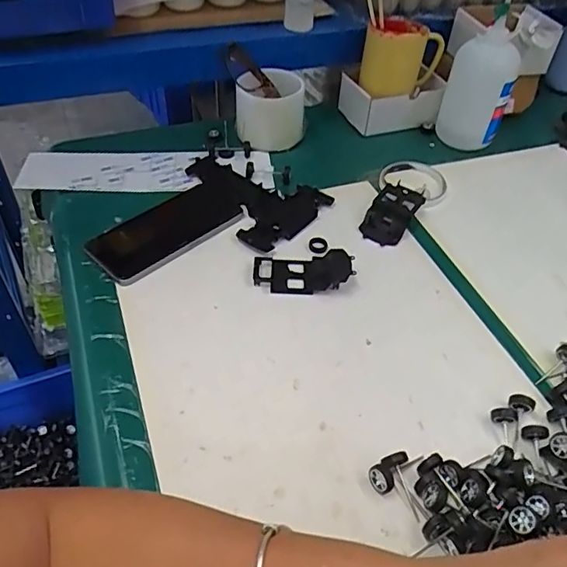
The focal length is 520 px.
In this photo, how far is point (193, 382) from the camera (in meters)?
0.434

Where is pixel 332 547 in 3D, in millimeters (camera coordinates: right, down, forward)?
(26, 141, 281)

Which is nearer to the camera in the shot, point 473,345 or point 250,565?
point 250,565

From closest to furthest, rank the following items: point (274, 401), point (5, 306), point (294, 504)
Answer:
point (294, 504)
point (274, 401)
point (5, 306)

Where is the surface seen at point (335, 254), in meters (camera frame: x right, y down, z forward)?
(0.052, -0.030, 0.531)

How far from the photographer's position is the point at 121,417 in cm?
41.2

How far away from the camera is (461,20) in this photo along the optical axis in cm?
75.5

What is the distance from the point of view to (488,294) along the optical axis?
53.2cm

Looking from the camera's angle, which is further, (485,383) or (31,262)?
(31,262)

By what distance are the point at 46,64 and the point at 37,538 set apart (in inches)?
21.89

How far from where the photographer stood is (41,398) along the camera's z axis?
964 mm

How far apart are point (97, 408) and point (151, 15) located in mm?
516

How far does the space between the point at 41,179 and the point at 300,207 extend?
369mm

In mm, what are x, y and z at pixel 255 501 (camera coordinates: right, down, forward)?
(-20, 155, 372)

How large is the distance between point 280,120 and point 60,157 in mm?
283

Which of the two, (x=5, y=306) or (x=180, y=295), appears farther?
(x=5, y=306)

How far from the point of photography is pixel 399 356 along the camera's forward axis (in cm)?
46.9

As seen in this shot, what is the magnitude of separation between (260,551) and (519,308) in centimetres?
36.3

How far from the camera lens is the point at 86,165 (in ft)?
2.209

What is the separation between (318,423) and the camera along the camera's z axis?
41.5cm

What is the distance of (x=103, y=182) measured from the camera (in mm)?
611

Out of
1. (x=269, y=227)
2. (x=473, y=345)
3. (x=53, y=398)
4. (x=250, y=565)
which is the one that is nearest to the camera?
(x=250, y=565)

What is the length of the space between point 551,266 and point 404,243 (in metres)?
0.159
